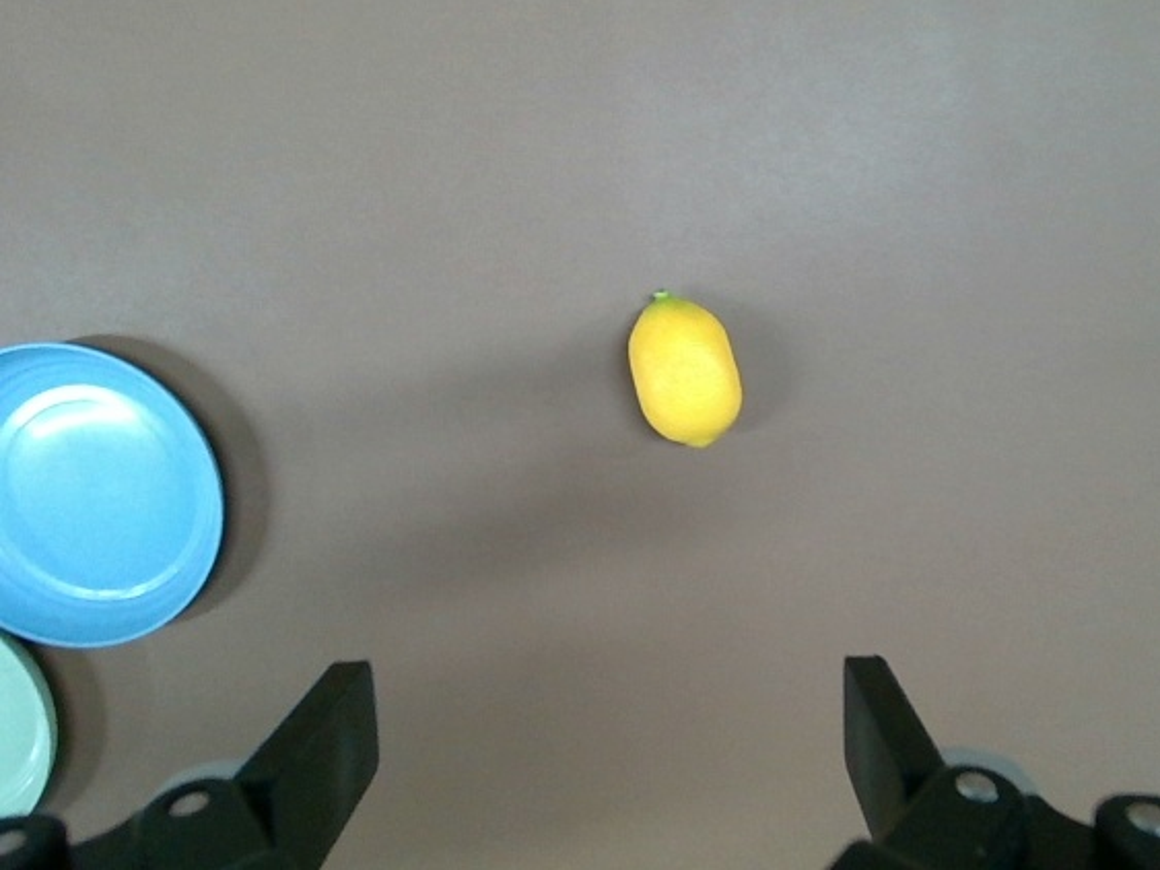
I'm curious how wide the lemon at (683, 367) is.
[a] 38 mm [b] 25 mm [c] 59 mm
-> [c] 59 mm
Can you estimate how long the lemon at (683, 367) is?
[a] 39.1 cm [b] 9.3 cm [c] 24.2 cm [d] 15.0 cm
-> [b] 9.3 cm
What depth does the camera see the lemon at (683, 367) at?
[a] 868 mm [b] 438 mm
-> [b] 438 mm
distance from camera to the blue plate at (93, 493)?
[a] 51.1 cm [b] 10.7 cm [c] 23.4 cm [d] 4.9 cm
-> [a] 51.1 cm
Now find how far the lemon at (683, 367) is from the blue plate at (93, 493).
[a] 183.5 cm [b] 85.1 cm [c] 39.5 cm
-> [c] 39.5 cm
